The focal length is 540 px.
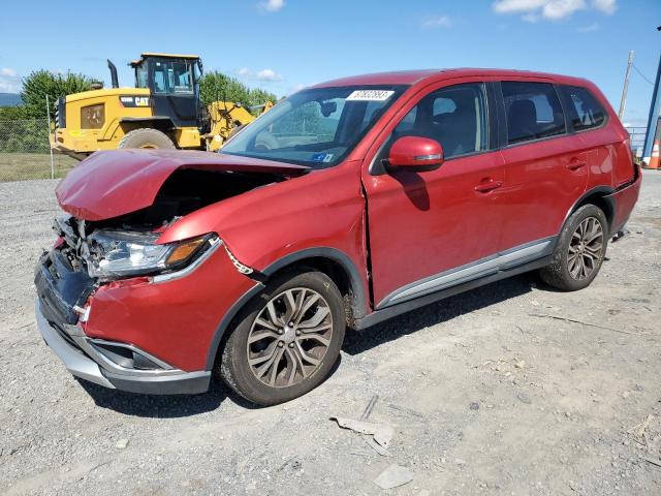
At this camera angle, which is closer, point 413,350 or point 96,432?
point 96,432

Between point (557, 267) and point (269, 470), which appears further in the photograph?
point (557, 267)

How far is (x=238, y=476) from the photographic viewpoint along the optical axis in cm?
250

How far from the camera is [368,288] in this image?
10.8 feet

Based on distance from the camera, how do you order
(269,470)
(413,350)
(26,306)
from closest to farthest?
(269,470) → (413,350) → (26,306)

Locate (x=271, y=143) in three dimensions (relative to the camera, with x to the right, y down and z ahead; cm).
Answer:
(-44, -78, 400)

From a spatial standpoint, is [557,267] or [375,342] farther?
[557,267]

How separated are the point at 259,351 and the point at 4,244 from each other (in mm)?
5015

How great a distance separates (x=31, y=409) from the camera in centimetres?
304

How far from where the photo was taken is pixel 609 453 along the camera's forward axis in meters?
2.64

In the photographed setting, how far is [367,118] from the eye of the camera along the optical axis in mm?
3494

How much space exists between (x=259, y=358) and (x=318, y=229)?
77 cm

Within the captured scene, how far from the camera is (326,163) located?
3.27 meters

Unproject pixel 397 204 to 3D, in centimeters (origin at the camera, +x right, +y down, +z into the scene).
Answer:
(41, -27, 330)

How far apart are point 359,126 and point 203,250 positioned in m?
1.40

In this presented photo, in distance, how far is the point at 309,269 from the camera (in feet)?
10.00

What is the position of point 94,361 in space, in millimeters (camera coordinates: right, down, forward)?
(-1183, 567, 2715)

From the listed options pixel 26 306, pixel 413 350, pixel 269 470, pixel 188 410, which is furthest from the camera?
pixel 26 306

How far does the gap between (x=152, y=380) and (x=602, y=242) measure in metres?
4.14

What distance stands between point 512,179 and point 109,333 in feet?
9.46

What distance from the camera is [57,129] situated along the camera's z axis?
1432 centimetres

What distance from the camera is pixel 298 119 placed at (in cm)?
409

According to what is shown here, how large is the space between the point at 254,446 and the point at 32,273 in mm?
3743
